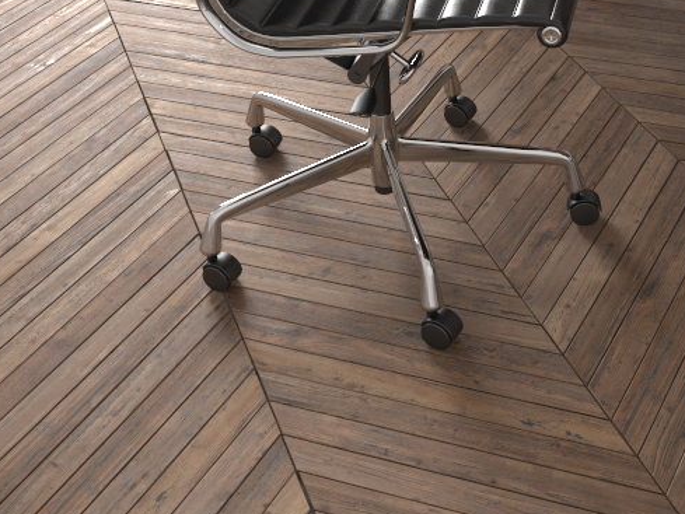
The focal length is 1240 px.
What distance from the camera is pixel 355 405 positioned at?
6.12ft

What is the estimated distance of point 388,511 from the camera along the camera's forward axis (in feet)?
5.60

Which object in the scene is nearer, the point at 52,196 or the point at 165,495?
the point at 165,495

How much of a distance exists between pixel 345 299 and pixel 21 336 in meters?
0.52

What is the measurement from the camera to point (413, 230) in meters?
1.94

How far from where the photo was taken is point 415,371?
6.27 ft

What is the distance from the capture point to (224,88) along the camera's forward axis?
2605 millimetres

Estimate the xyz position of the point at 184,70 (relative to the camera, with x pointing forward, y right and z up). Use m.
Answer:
(2.68, -0.34, 0.40)

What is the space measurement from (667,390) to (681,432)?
0.08 metres

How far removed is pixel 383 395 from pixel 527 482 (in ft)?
0.86

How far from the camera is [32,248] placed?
221 cm

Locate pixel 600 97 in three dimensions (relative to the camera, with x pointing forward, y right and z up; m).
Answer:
(2.49, 0.53, 0.32)

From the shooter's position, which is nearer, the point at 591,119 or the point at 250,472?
the point at 250,472

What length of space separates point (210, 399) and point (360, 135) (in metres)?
0.54

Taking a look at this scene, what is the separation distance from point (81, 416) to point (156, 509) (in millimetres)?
221

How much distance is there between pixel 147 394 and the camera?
1913 mm

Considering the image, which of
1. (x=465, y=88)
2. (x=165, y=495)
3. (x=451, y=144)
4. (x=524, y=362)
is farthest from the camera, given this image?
(x=465, y=88)

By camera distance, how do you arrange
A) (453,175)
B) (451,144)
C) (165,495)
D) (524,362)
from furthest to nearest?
(453,175), (451,144), (524,362), (165,495)

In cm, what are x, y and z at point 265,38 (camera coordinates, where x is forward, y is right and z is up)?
(175, -11, 31)

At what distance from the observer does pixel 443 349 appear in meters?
1.93

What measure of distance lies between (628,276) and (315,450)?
2.01 feet

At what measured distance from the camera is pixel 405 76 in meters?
1.77
